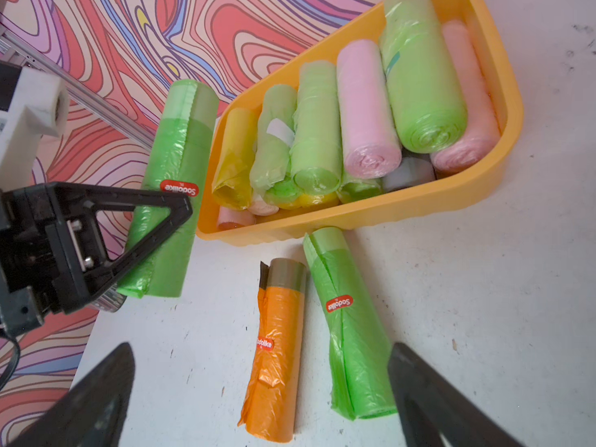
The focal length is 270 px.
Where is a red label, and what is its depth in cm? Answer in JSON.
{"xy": [180, 187], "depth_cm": 19.2}
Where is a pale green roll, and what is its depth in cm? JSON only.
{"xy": [316, 153], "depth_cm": 25.9}
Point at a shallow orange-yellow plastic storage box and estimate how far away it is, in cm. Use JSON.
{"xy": [454, 192], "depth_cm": 19.8}
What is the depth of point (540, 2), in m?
0.276
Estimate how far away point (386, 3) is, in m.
0.287
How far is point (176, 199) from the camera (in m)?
0.188
